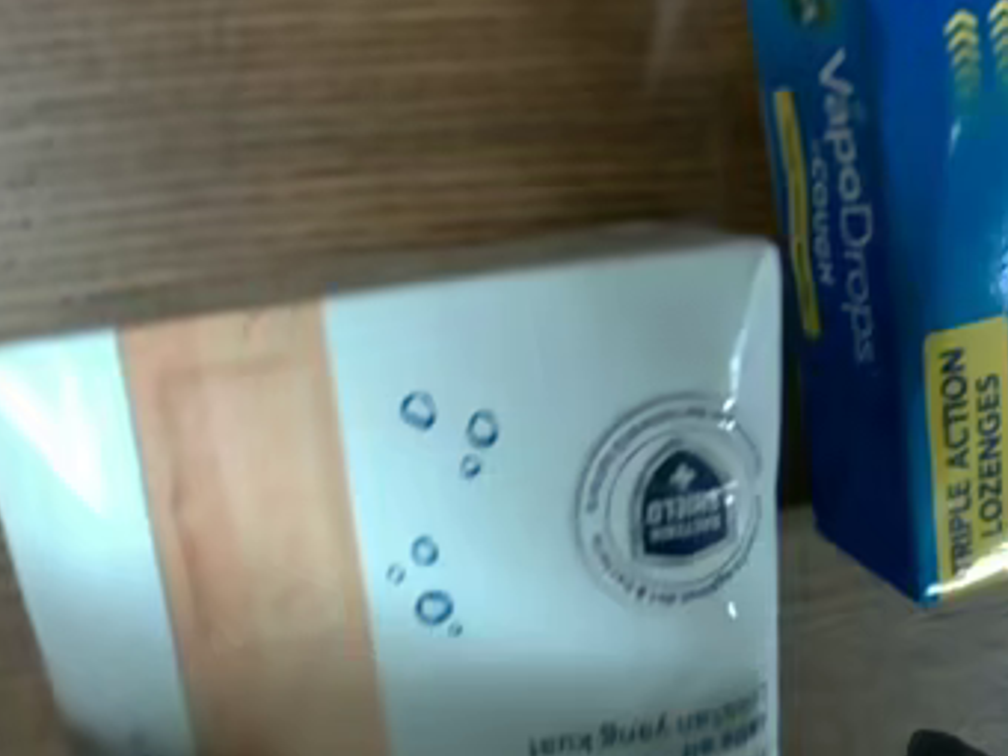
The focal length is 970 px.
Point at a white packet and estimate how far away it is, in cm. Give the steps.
Location: (389, 508)
Edge pixels: (28, 610), (775, 600)
Size in pixels = √((775 − 28)² + (610 − 600)²) = 747 px
True size ≈ 7.6 cm
Depth = focal length × true size / size in pixels = 970 × 7.6 / 747 = 9.9 cm
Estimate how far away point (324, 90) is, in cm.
12.6
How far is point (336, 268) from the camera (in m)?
0.131
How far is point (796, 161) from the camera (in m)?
0.123
